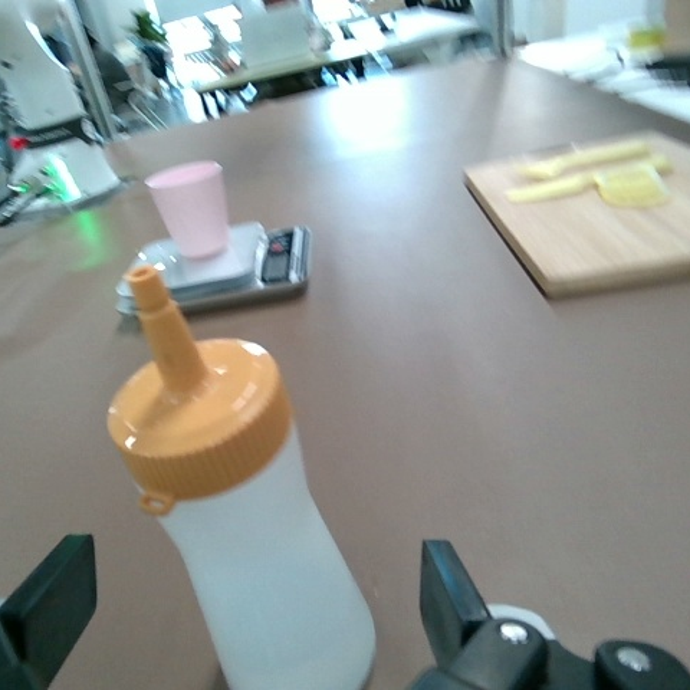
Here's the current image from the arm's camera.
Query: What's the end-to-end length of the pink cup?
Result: I'd guess 10.4 centimeters.
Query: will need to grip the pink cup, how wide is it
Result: Looks like 6.6 centimeters.
